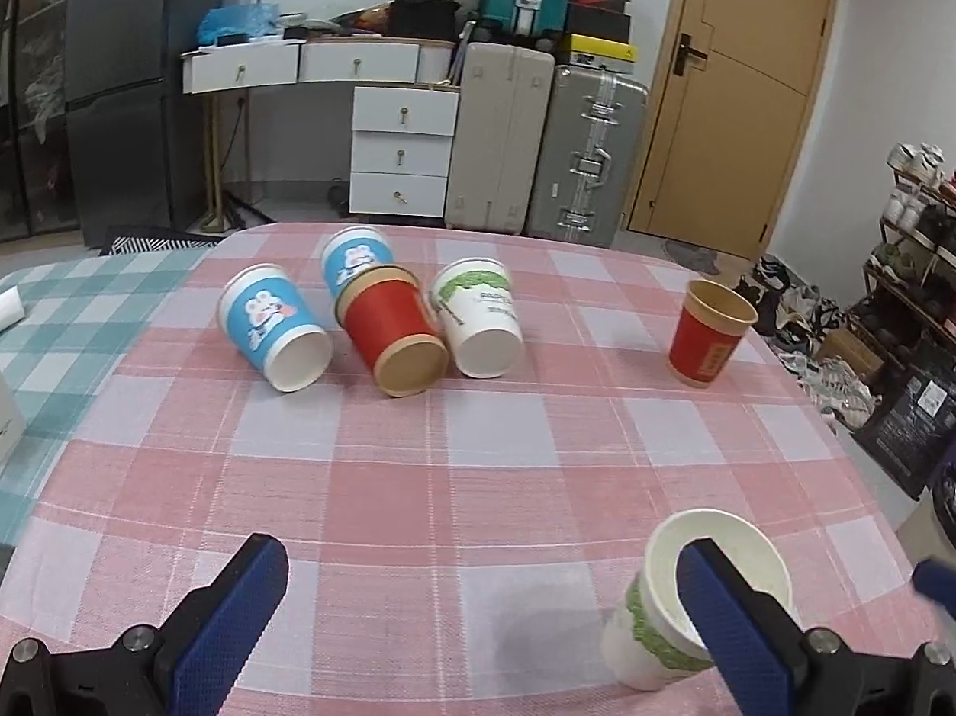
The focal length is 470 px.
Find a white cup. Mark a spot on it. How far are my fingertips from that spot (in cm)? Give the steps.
Where the fingertips would meet: pixel (481, 528), depth ≈ 13.1 cm
White cup: pixel (470, 294), depth ≈ 36.6 cm
Ahead = object depth - fingertip depth = 36.6 - 13.1 = 23.5 cm
Right of the fingertips ≈ -0.9 cm
Down from the fingertips ≈ -12.3 cm
Straight-line distance = sqrt(ahead^2 + right^2 + down^2) = sqrt(23.5^2 + (-0.9)^2 + (-12.3)^2) = 26.5 cm
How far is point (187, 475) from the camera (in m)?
0.26
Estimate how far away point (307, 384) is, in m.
0.34
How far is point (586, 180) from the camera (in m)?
1.52
